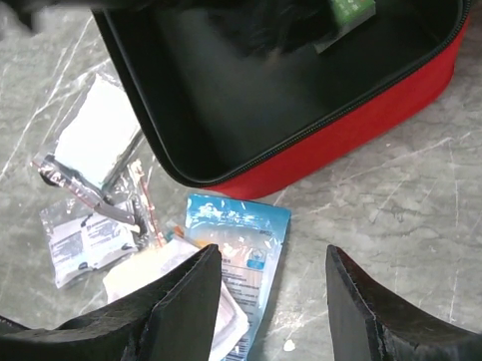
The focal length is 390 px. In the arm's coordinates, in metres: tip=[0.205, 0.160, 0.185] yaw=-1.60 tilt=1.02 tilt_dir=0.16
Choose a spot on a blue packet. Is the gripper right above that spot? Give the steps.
Blue packet: at (248, 231)
Going straight down, the gripper lands at: (348, 253)
Gap right in the image ~ -0.082 m
Gap up in the image ~ 0.018 m
Image right, in the arm's axes = (cos(yaw), sin(yaw)) = (cos(-1.60), sin(-1.60)) = (-0.029, -1.000)
Image up, in the arm's axes = (-sin(yaw), cos(yaw)) = (1.000, -0.029)
Move = gap right * image right + gap up * image up = -0.082 * (-0.029, -1.000) + 0.018 * (1.000, -0.029) = (0.020, 0.081) m
Target = tip + move = (0.205, 0.160) + (0.020, 0.081) = (0.225, 0.241) m
Length of the move = sqrt(0.020**2 + 0.081**2) = 0.083 m
Lined up (within 0.02 m)? 0.083 >= 0.02, so no
